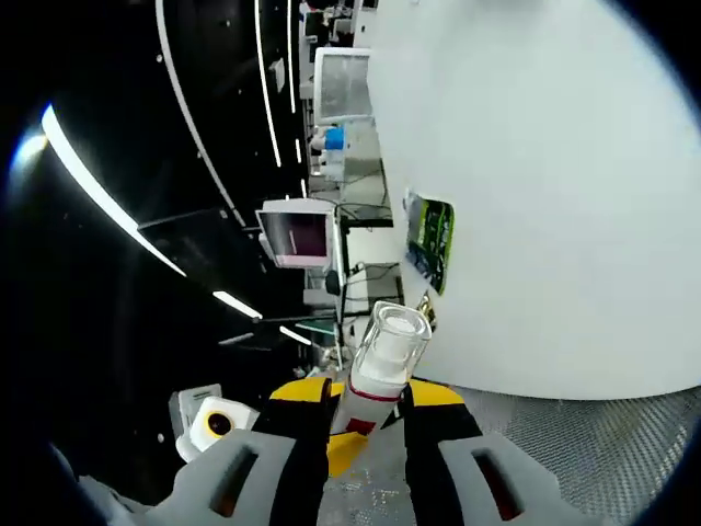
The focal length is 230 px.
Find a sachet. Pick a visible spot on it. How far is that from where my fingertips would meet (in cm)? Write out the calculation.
Where the fingertips would meet: pixel (384, 369), depth ≈ 12.8 cm
Sachet: pixel (431, 238), depth ≈ 29.8 cm
Ahead = object depth - fingertip depth = 29.8 - 12.8 = 17.0 cm
Right of the fingertips ≈ 7.7 cm
Down from the fingertips ≈ -10.4 cm
Straight-line distance = √(ahead² + right² + down²) = √(17.0² + 7.7² + (-10.4)²) = 21.4 cm
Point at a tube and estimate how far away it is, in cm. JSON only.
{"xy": [380, 367], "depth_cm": 9.4}
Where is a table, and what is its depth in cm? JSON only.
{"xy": [559, 208], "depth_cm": 9.7}
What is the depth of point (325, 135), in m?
2.584
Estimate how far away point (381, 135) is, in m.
0.566
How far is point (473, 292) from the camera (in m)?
0.205
